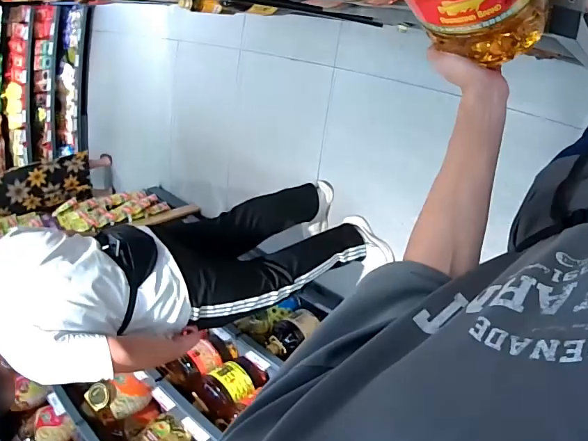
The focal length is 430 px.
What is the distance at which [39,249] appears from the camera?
975 millimetres

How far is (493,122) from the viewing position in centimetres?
41.3

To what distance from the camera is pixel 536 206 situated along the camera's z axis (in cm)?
48.0

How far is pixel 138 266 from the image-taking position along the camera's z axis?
1.115 metres

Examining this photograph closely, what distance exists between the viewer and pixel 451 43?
0.431 m

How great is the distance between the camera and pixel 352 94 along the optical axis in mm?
1636

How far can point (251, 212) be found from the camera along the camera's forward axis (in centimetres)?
160.5

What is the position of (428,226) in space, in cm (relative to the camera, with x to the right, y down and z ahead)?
(13.6, 0.7, 41.9)

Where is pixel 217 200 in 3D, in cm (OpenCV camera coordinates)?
(-47.8, -12.0, 263.5)

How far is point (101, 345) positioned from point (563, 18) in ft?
3.585

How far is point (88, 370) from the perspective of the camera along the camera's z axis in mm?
887

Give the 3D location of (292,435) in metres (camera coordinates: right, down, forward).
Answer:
(-0.006, 0.119, 0.217)

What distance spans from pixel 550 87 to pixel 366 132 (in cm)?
73.5

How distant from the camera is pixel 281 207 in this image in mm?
1683
